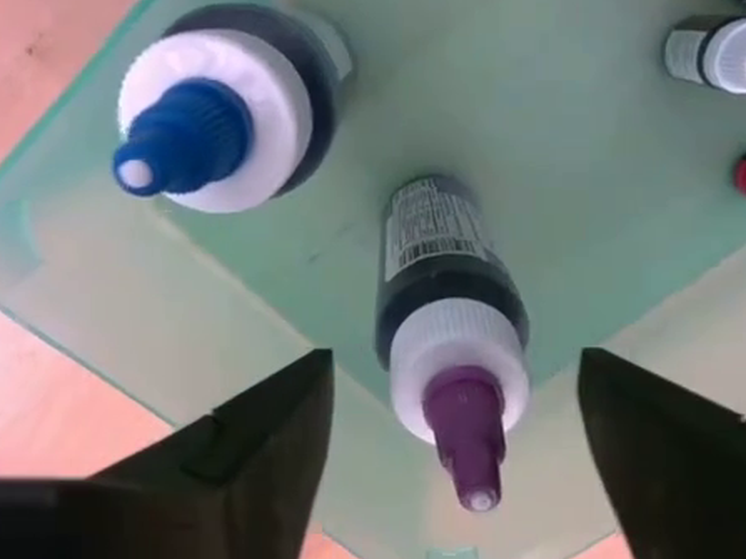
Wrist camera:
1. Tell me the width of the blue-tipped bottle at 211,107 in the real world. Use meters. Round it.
around 0.03 meters
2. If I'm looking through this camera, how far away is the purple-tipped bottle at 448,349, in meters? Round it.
around 0.10 meters
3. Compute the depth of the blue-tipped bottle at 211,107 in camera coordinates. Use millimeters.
around 72 millimeters
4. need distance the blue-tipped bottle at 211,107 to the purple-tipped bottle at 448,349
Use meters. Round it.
around 0.06 meters
